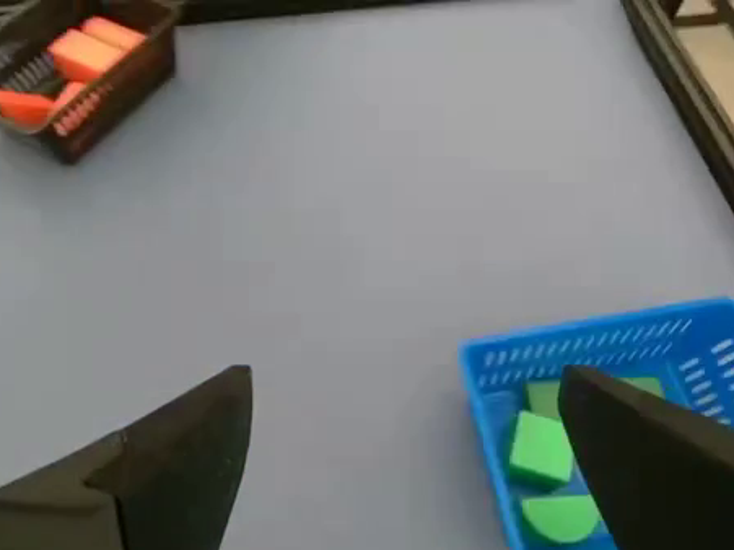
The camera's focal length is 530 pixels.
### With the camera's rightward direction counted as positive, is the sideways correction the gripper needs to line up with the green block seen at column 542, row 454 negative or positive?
positive

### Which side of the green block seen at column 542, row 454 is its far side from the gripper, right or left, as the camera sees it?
right

